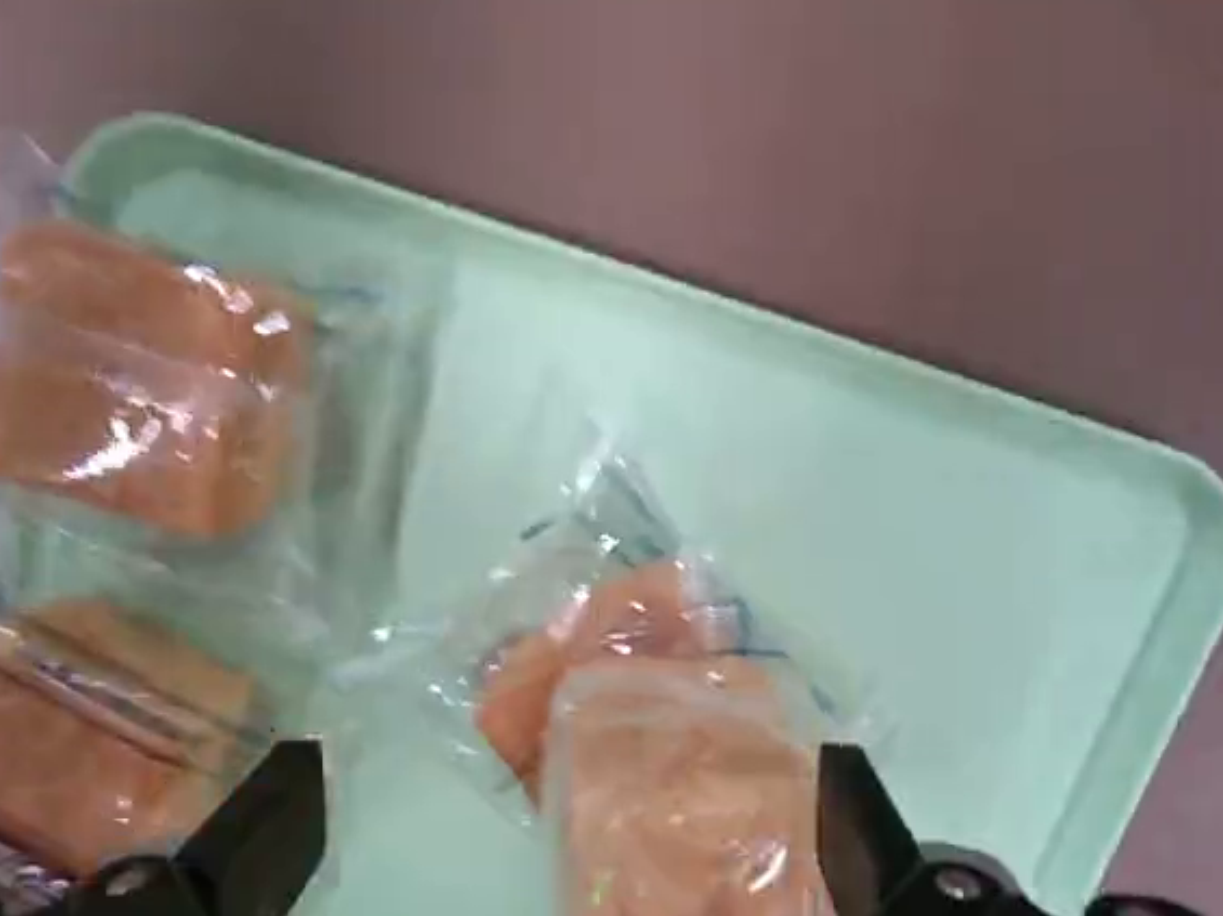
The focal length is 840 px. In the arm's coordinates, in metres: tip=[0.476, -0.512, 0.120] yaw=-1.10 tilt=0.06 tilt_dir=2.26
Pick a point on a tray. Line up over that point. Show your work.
Tray: at (1029, 568)
Where the gripper would land: (611, 626)
Offset right in the picture ≈ 0.128 m
Offset up in the picture ≈ 0.008 m
Picture right, in the arm's axes = (cos(yaw), sin(yaw)) = (cos(-1.10), sin(-1.10)) = (0.454, -0.891)
Picture up, in the arm's axes = (-sin(yaw), cos(yaw)) = (0.891, 0.454)
Move = offset right × picture right + offset up × picture up = 0.128 × (0.454, -0.891) + 0.008 × (0.891, 0.454) = (0.065, -0.110) m
New position = tip + move = (0.476, -0.512) + (0.065, -0.110) = (0.541, -0.622) m
Length of the move = √(0.065² + (-0.110)²) = 0.128 m
Already lined up (within 0.02 m)? 0.128 ≥ 0.02, so no
